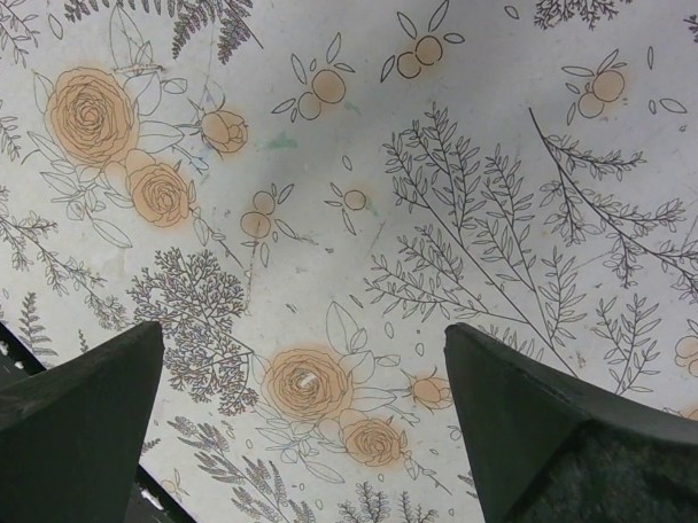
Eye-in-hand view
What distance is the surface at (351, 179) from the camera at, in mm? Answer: 194mm
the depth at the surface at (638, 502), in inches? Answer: 2.6in
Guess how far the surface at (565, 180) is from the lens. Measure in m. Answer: 0.187m
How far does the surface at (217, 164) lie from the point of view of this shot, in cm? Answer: 19.8cm
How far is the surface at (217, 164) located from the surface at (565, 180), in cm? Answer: 13.2cm
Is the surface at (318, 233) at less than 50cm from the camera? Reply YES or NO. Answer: YES
